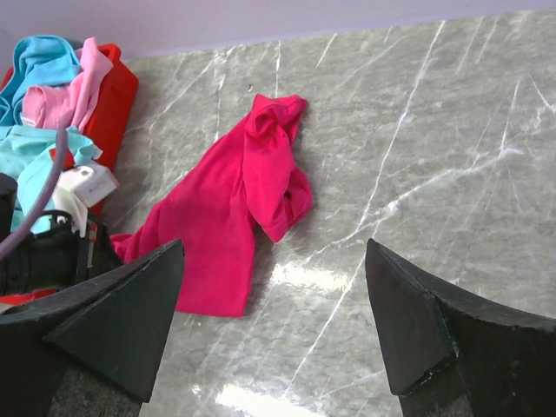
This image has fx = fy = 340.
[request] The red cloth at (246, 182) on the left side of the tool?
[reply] yes
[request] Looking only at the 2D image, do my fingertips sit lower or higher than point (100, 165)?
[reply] lower
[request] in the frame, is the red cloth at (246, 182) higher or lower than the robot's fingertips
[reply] higher
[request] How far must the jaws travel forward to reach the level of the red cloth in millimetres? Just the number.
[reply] 199
